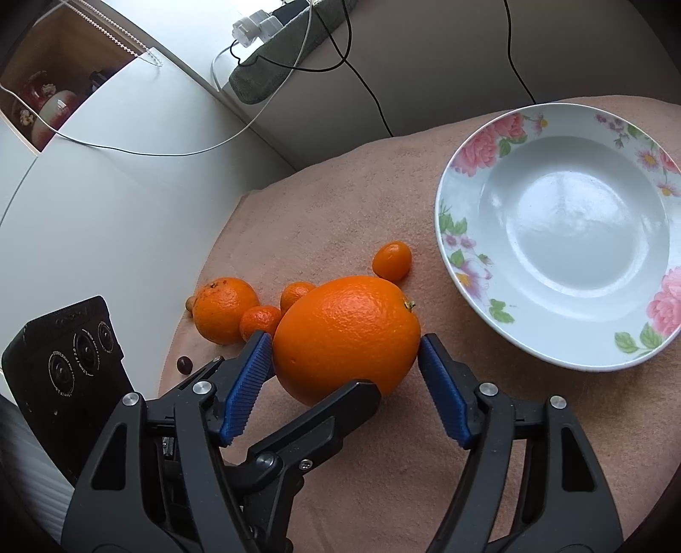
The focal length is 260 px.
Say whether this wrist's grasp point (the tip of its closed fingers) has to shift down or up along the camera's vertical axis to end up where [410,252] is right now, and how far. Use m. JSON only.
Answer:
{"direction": "up", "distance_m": 0.047}

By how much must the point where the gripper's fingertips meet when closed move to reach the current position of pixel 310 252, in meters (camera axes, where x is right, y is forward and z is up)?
(-0.032, 0.125, 0.052)

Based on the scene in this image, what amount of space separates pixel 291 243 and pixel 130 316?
0.933 ft

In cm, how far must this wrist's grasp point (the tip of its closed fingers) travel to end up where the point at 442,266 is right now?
8.1

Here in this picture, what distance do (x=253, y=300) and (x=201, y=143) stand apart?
35.3 centimetres

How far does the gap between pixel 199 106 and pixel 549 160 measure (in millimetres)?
555

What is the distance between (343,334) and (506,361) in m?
0.087

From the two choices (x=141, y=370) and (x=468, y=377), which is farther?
(x=141, y=370)

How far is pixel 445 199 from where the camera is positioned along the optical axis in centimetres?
14.7

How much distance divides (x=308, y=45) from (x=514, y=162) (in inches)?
13.54

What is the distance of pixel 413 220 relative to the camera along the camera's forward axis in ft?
0.637

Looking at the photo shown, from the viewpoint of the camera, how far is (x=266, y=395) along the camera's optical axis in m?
0.196

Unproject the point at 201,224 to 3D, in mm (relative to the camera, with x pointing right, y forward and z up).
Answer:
(-247, 407, 77)

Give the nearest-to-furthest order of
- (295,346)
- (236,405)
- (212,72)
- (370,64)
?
1. (236,405)
2. (295,346)
3. (370,64)
4. (212,72)

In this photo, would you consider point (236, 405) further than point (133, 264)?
No

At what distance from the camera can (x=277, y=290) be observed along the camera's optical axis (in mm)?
261

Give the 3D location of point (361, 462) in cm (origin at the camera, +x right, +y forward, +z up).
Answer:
(1.2, 12.4, -11.5)

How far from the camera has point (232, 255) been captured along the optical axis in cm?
37.2

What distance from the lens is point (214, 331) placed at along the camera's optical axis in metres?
0.224

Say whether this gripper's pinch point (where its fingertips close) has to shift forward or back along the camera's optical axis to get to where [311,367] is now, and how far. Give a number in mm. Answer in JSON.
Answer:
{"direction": "back", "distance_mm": 30}

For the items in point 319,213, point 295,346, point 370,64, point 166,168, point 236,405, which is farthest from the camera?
point 166,168

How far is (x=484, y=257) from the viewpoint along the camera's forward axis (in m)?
0.126

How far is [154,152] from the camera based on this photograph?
0.328 metres

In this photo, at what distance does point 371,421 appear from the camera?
136mm

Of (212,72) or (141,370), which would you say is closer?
(141,370)

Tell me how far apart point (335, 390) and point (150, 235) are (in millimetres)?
401

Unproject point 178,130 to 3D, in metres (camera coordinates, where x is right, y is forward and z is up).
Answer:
(-0.297, 0.360, 0.252)
